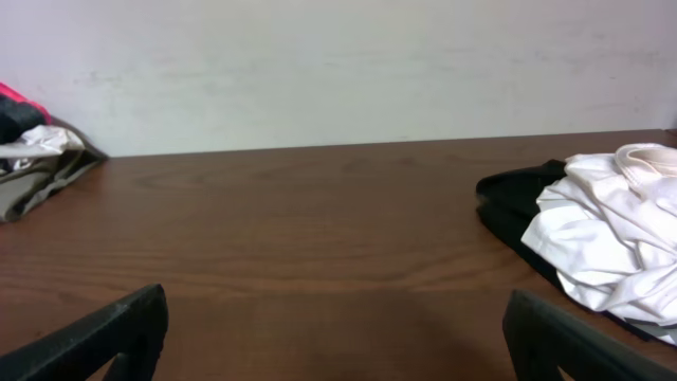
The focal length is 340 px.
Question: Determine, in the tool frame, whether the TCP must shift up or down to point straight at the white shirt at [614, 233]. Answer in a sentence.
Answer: You'd move down.

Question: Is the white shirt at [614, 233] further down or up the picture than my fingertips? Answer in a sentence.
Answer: The white shirt at [614, 233] is further up in the picture.

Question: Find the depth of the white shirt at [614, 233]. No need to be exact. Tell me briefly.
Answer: 28 cm.

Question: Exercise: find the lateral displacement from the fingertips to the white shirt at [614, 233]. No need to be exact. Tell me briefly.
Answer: Looks like 23 cm to the right.

